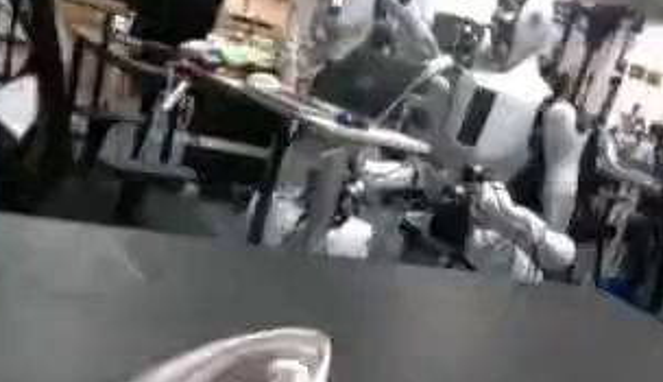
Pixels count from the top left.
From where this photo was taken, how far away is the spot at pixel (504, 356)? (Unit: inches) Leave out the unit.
22.0
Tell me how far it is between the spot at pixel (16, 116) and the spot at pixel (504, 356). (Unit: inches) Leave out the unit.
121.2
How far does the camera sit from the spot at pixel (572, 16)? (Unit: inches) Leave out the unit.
105.0
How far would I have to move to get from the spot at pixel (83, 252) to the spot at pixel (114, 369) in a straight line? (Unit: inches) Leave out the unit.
6.5
